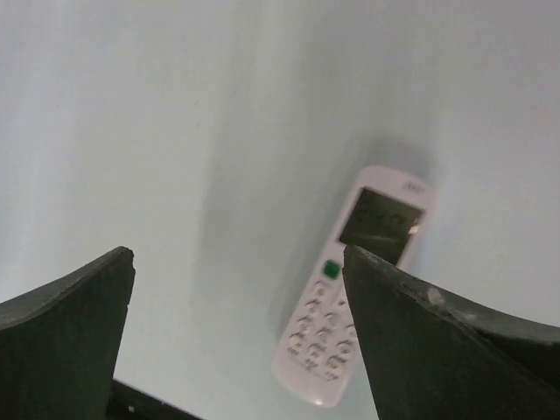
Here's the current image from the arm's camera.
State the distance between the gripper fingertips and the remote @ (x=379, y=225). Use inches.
4.0in
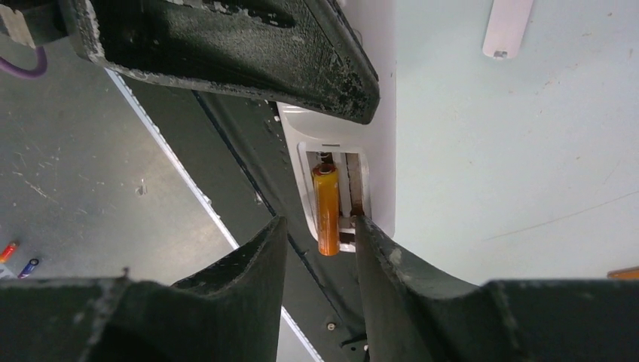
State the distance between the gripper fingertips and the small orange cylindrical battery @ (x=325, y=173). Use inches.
1.1in
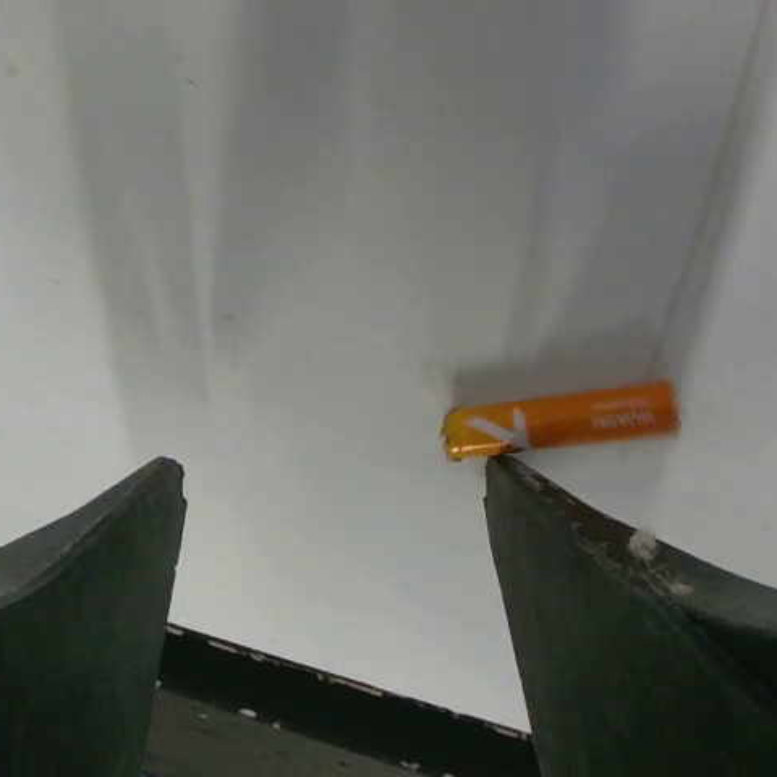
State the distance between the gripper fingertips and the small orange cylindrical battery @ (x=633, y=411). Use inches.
2.4in
